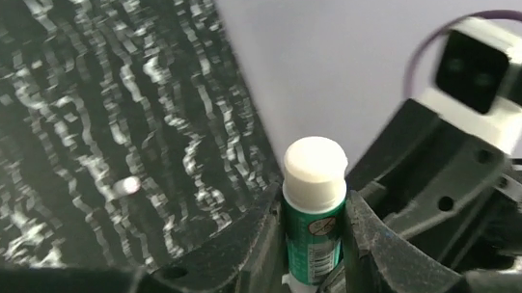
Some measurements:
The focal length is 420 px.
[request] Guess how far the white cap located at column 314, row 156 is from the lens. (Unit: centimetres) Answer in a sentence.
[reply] The camera is separated from the white cap located at column 314, row 156 by 12.0 cm.
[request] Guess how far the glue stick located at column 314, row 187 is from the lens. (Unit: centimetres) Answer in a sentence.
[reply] The camera is separated from the glue stick located at column 314, row 187 by 11.7 cm.
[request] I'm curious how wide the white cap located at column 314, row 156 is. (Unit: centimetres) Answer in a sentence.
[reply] In reality, the white cap located at column 314, row 156 is 1.7 cm wide.
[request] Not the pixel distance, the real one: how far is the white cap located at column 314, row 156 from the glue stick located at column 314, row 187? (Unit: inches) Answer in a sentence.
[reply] The real-world distance between the white cap located at column 314, row 156 and the glue stick located at column 314, row 187 is approximately 0.3 in.
